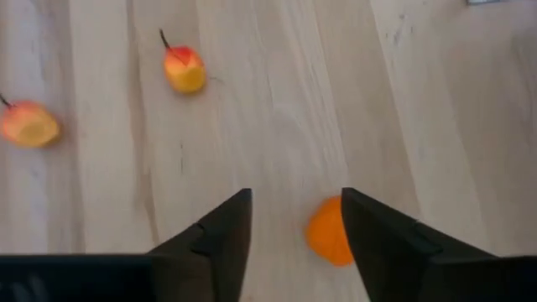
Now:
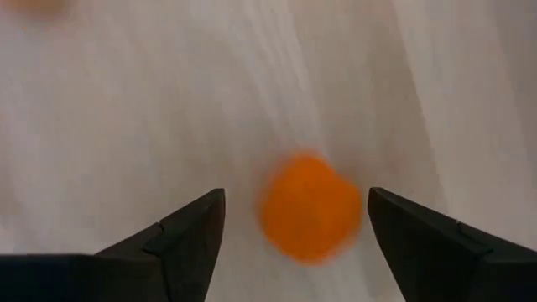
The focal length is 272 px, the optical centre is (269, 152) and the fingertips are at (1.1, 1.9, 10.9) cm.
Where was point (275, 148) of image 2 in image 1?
[318, 191]
